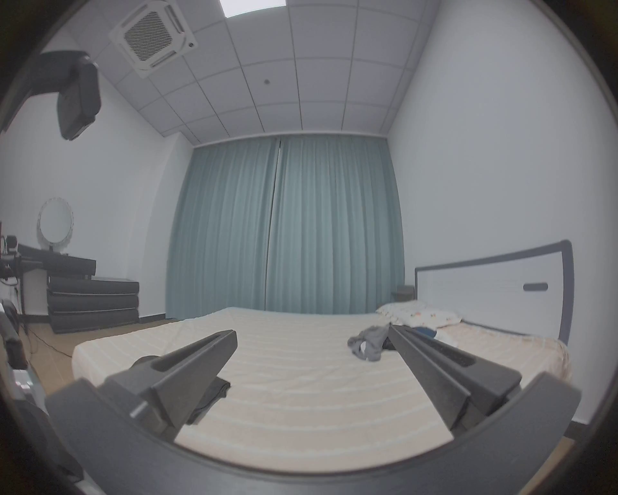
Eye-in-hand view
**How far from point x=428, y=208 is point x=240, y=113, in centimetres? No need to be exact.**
approx. 264 centimetres

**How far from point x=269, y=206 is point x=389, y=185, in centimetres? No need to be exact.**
approx. 167 centimetres

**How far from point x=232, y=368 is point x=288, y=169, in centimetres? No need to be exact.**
approx. 229 centimetres

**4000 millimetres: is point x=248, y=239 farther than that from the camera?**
nope

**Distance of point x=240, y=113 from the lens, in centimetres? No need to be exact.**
approx. 185 centimetres

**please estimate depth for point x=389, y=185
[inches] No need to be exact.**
approx. 83 inches

